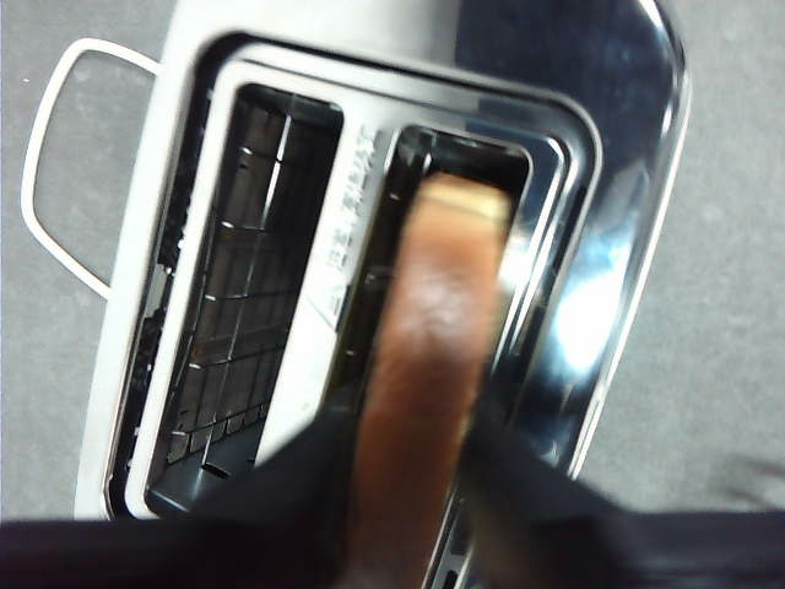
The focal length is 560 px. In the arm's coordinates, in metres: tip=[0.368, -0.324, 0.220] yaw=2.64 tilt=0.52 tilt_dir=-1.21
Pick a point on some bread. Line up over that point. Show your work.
Bread: at (423, 369)
Spot straight below the gripper: (432, 391)
Error right in the image: about 0.018 m
Error up in the image: about 0.015 m
Image right, in the arm's axes = (cos(yaw), sin(yaw)) = (cos(2.64), sin(2.64)) = (-0.877, 0.481)
Image up, in the arm's axes = (-sin(yaw), cos(yaw)) = (-0.481, -0.877)
Move = error right * image right + error up * image up = 0.018 * (-0.877, 0.481) + 0.015 * (-0.481, -0.877) = (-0.023, -0.004) m
New position = tip + move = (0.368, -0.324) + (-0.023, -0.004) = (0.345, -0.328) m
Distance to move = sqrt((-0.023)^2 + (-0.004)^2) = 0.023 m
Lined up before the move (within 0.02 m)? 0.023 >= 0.02, so no
